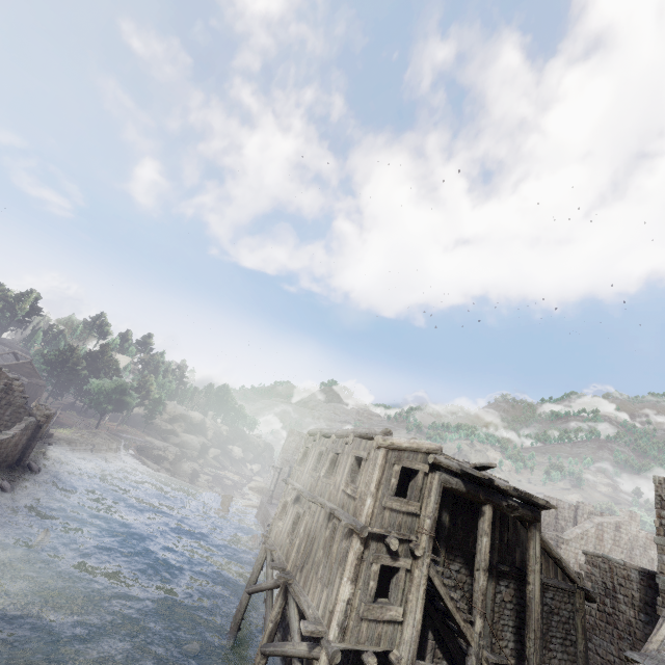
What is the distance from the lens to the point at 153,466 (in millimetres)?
55719

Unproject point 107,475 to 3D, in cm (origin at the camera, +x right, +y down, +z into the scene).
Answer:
(-2694, 1711, 3981)

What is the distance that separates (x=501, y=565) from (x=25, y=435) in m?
35.5

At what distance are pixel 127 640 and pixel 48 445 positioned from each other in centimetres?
3672

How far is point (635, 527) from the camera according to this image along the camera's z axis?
36125mm

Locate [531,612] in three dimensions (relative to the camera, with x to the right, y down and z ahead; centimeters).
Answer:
(658, 926, 1100)

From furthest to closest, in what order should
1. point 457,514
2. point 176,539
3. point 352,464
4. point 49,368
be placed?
1. point 49,368
2. point 176,539
3. point 457,514
4. point 352,464

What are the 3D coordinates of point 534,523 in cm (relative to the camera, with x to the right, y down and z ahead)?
(731, 690, 1203)

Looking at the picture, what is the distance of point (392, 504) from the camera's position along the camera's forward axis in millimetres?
10453

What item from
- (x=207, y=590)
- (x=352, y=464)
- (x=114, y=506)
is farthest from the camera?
(x=114, y=506)

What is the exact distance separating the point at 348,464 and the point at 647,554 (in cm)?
4283

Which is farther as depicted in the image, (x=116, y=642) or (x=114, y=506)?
(x=114, y=506)

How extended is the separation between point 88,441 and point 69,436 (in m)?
2.83

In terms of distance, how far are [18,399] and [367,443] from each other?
33956 mm

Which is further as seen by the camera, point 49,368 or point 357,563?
point 49,368

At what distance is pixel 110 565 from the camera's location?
64.8ft

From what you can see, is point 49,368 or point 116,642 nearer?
point 116,642

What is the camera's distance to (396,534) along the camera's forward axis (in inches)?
402

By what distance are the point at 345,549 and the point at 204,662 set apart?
1028 centimetres

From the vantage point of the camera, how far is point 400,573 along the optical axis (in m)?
9.98

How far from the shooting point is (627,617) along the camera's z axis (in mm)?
17703

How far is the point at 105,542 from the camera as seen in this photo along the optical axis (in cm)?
2258

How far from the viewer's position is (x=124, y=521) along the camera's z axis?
91.2 feet
